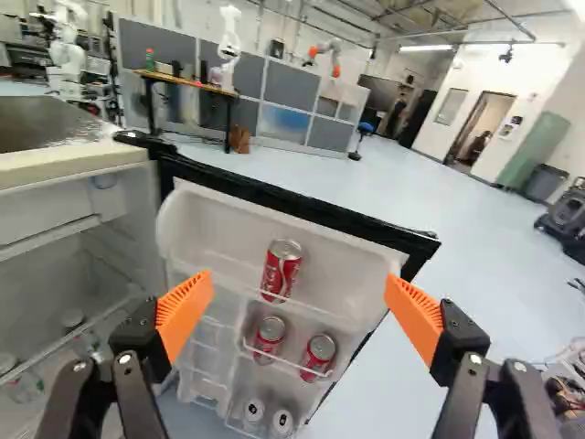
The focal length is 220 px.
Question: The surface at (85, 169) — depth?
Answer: Around 0.9 feet

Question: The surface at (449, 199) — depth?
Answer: Around 12.0 feet

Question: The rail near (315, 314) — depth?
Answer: Around 1.2 feet

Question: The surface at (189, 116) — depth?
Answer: Around 9.6 feet

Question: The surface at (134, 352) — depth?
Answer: Around 0.3 feet

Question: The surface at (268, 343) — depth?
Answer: Around 1.4 feet

